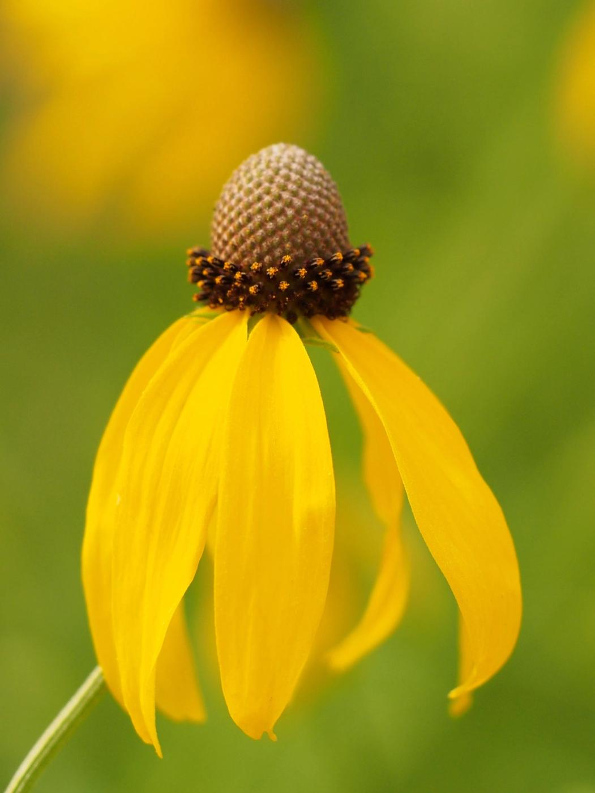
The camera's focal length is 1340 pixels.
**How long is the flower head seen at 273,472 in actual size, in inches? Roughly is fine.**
2 in, roughly.

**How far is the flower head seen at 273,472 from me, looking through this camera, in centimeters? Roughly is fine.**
Looks like 12 cm.

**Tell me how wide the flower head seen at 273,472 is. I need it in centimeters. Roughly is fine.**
Close to 4 cm.

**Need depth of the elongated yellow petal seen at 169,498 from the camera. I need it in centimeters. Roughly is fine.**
13 cm or so.

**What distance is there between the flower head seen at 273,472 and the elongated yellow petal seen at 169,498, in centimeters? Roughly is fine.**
roughly 1 cm

